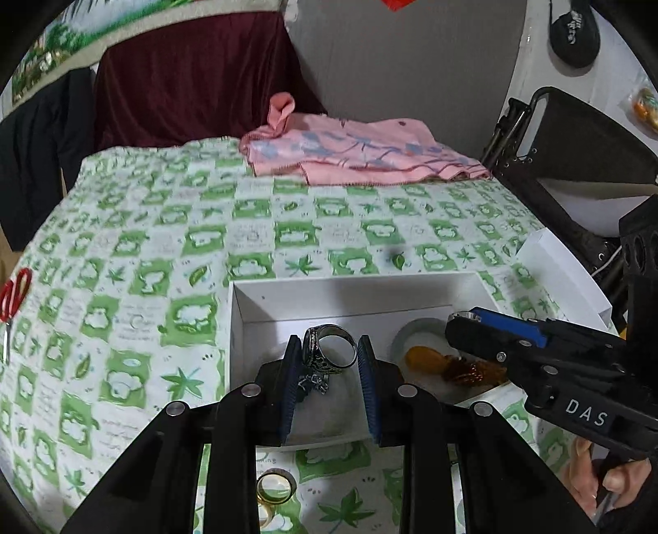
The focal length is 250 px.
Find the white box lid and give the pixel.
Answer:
(564, 271)

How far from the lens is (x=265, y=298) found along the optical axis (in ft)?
0.516

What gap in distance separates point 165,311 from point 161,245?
0.085 metres

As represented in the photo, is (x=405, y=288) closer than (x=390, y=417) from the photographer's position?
No

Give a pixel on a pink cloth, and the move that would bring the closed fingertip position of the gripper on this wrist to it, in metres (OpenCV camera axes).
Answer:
[354, 150], offset (0.041, -0.256, 0.260)

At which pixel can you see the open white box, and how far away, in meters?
[354, 294], 0.171 meters

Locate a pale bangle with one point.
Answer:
[415,329]

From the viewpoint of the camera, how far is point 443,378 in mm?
157

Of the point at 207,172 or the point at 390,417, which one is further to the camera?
the point at 207,172

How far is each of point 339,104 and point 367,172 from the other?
0.418m

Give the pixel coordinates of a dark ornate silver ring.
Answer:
(329, 349)

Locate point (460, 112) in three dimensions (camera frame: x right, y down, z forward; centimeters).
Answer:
(43.0, -55.2, 61.6)

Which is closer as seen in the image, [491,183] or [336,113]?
[491,183]

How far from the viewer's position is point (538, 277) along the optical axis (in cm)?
26.0

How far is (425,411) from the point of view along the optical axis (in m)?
0.066

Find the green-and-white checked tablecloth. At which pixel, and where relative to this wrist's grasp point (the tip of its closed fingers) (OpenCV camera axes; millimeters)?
[136,288], offset (-169, -28, 43)

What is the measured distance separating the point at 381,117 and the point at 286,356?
0.755 m

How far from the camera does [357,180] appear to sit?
327mm

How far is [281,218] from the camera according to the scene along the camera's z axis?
10.34 inches

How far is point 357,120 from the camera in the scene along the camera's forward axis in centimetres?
62.8

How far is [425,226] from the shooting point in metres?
0.292

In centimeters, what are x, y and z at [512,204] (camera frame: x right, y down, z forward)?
(38.2, -15.9, 41.4)

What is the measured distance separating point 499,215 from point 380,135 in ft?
1.151
